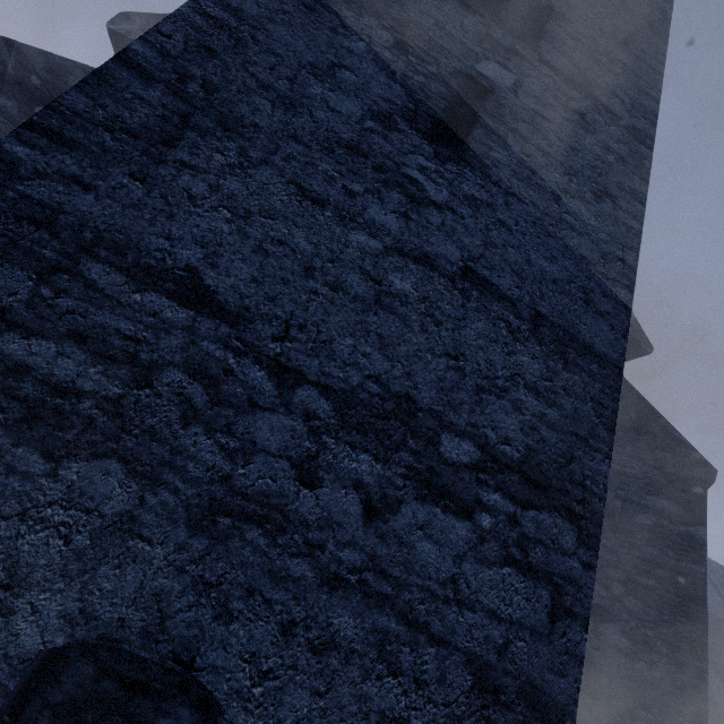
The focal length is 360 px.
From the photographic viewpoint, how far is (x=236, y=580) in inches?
54.2

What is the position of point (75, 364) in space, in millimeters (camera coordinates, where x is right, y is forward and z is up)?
(-1130, 1427, -11)

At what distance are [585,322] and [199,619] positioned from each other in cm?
255

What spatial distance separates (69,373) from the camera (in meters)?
1.41

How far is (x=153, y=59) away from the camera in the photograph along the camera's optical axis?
6.37 ft

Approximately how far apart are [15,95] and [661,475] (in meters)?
8.76

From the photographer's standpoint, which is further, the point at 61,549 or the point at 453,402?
the point at 453,402

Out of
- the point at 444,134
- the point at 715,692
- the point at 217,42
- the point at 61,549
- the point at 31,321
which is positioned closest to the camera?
the point at 61,549

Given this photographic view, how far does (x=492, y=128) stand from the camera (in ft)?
8.58

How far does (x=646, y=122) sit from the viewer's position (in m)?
3.29

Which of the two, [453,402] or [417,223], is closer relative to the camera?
[453,402]

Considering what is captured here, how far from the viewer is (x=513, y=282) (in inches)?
88.1

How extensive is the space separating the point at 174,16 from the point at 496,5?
8.83ft

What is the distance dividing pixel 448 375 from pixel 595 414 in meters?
0.97

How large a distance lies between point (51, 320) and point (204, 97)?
4.67 feet

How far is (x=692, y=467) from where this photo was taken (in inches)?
173

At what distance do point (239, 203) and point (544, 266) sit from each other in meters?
1.90

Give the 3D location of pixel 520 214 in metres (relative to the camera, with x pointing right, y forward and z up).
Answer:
(1.07, 2.44, 0.99)

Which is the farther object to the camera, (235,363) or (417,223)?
(417,223)

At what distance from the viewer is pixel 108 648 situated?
178 centimetres

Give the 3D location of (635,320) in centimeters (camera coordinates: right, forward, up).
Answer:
(460, 610, 70)

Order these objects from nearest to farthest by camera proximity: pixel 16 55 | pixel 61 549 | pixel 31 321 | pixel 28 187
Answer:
pixel 61 549 → pixel 31 321 → pixel 28 187 → pixel 16 55

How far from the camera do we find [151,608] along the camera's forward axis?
1.28m
